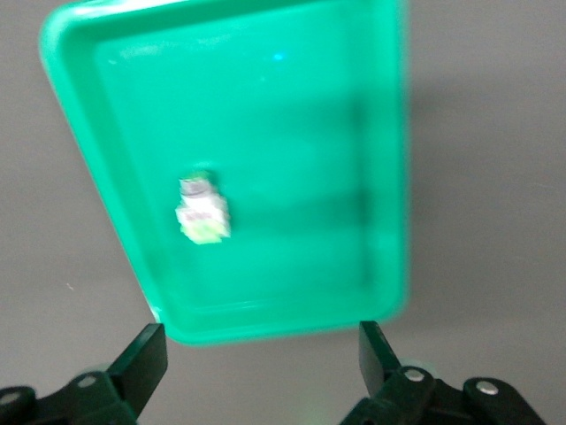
Input: gap between jaw tips and the green tray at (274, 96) in mm? No need to be exact.
Output: 207 mm
